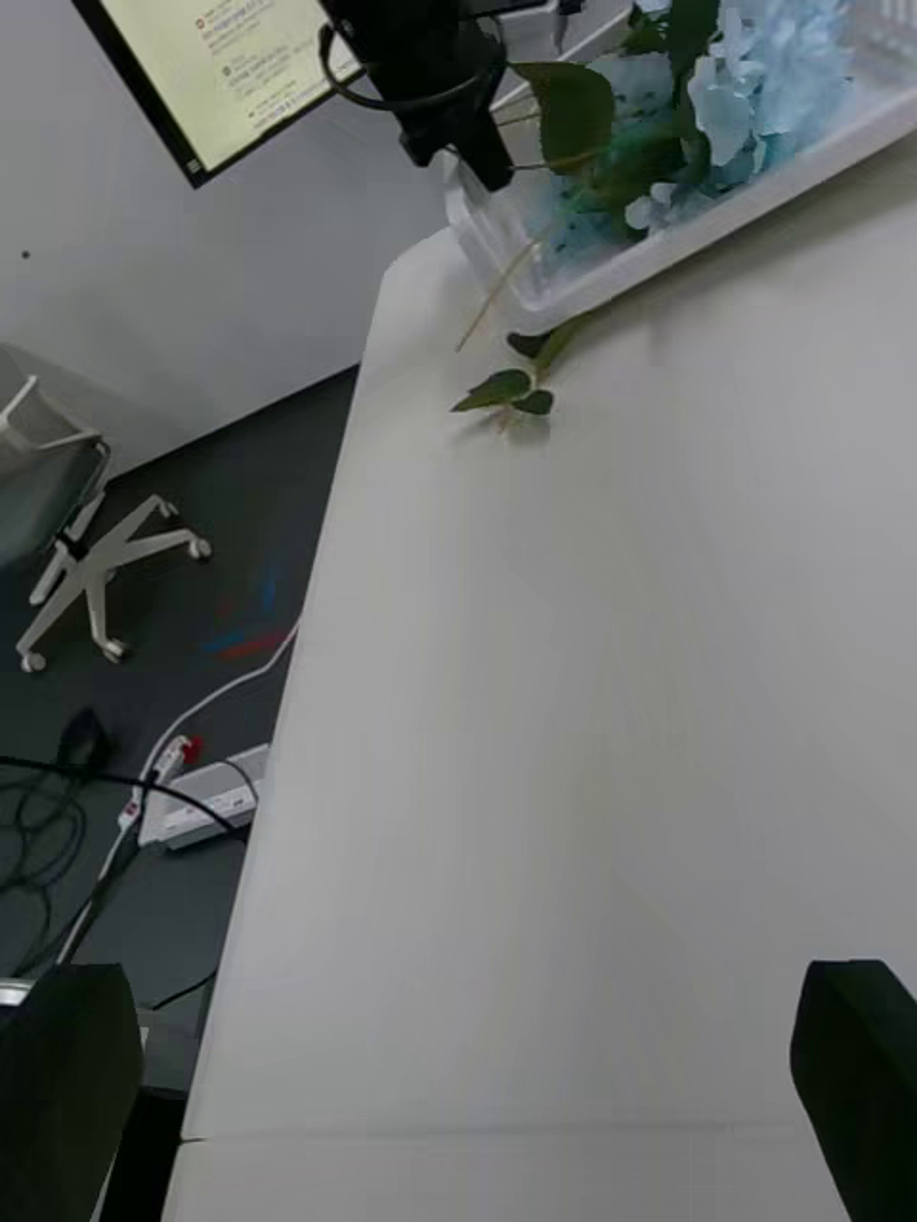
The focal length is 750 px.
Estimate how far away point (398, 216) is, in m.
2.198
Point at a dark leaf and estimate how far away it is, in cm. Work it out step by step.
Pixel: (501, 388)
Opposite edges: (467, 396), (530, 380)
Size in pixels = √((530 − 467)² + (396 − 380)²) = 65 px
Physical size ≈ 4.8 cm
Depth = focal length × physical size ÷ size in pixels = 750 × 4.8 ÷ 65 = 55.4 cm
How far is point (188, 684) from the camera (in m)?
1.902
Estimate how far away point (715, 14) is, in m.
0.492
